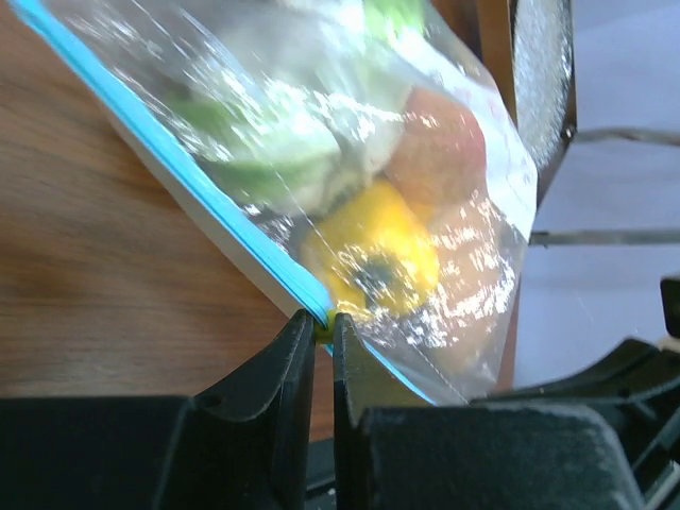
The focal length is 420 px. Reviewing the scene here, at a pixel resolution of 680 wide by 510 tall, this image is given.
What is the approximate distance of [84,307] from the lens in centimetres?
16.7

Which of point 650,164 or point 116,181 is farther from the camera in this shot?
point 650,164

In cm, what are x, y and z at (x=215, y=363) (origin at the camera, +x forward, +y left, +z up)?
(21.8, 7.0, -5.6)

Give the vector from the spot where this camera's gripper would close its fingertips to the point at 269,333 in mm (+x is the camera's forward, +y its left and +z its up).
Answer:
(101, 38, -20)

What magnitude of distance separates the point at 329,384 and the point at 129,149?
19.9cm

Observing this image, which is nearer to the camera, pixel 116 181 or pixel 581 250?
pixel 116 181

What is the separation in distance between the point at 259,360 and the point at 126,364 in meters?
0.112

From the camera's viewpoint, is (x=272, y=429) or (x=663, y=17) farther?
(x=663, y=17)

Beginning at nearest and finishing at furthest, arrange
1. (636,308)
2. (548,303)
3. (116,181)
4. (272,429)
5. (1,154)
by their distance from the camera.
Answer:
(272,429), (1,154), (116,181), (636,308), (548,303)

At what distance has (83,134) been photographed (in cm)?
16.5

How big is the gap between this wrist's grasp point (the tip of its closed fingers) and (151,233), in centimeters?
9.8

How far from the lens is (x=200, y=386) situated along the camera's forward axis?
211mm

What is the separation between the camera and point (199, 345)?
210 mm

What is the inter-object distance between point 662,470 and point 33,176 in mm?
307

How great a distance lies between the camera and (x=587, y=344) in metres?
0.694

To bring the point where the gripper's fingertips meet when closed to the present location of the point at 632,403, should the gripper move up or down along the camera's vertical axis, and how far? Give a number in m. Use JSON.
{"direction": "down", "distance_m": 0.050}

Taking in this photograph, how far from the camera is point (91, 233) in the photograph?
16.8 cm

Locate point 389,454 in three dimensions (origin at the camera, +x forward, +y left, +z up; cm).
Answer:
(3.4, -0.3, -1.6)

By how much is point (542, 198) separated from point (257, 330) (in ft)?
1.730

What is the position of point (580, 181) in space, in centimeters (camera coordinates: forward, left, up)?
(74.9, -42.6, 14.1)

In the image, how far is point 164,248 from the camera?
0.635 ft

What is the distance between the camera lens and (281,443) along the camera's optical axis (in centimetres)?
8.1

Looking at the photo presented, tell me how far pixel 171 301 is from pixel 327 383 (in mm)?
137

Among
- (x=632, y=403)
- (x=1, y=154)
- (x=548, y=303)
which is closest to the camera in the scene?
(x=1, y=154)

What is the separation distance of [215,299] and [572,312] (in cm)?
68.3

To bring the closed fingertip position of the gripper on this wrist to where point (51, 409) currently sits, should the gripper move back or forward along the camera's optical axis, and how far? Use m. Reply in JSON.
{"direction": "back", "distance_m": 0.115}

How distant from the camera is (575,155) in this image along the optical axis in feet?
2.502
